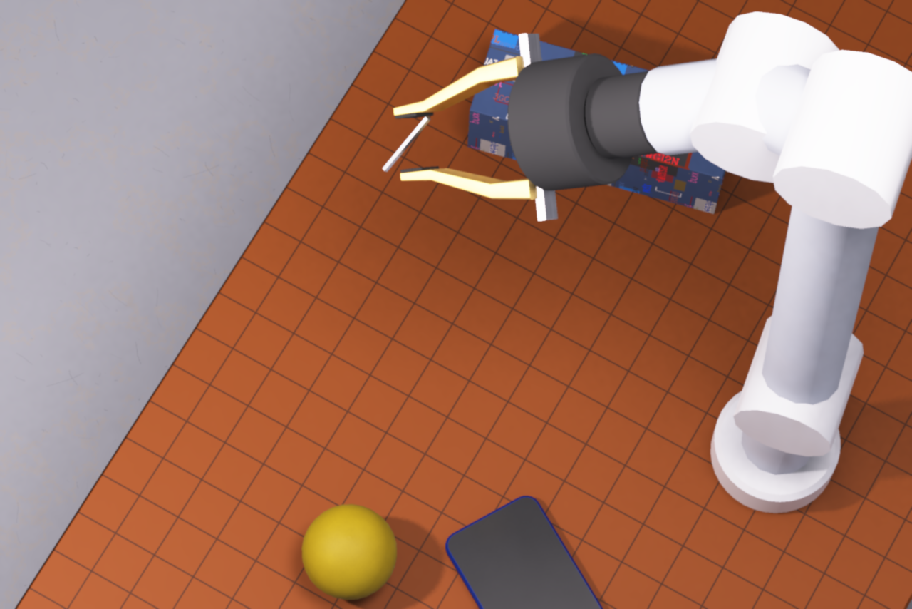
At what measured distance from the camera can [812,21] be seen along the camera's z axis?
233.8 cm

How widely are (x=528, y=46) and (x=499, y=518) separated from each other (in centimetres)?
44.1

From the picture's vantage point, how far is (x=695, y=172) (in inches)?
87.44

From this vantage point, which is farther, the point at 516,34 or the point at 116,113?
the point at 116,113

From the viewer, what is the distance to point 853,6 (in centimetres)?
234.3

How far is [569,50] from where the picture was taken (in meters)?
2.25

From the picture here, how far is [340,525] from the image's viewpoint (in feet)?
6.96

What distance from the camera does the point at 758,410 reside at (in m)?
2.03

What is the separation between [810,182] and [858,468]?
0.56 m

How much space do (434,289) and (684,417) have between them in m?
0.21

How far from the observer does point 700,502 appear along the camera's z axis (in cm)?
220.0

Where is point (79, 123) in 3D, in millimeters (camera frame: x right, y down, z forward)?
(-363, -175, 2961)

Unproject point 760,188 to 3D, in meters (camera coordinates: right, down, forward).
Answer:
(0.227, -0.086, 2.287)

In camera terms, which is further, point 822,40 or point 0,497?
point 0,497

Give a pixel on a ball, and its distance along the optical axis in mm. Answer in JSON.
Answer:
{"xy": [349, 552], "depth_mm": 2113}

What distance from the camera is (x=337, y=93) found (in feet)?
9.77

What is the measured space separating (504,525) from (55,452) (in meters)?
0.78
